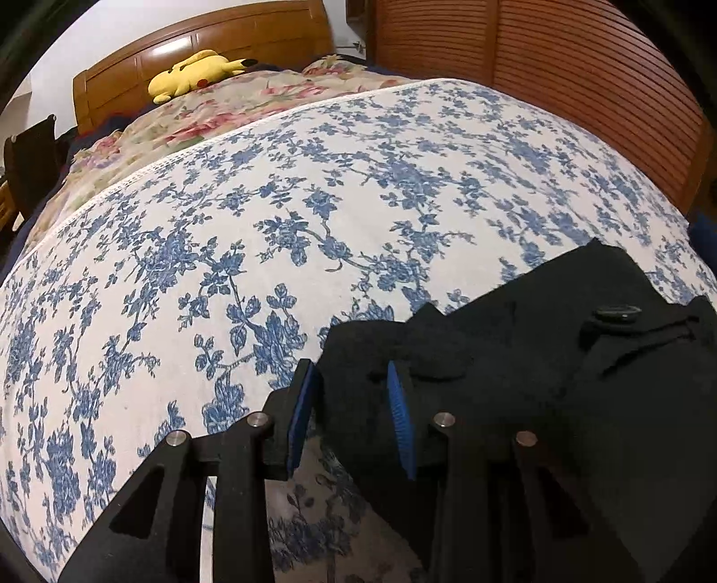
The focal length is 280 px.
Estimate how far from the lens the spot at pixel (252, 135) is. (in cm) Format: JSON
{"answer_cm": 33.5}
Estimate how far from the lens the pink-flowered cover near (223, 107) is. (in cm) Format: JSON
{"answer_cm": 61.2}
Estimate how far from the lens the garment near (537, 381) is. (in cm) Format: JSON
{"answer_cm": 12.2}
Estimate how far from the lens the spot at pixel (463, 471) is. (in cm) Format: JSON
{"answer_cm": 6.1}
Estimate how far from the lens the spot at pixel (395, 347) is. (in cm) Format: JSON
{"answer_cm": 13.5}
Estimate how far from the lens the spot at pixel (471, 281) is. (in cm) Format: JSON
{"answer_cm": 15.9}
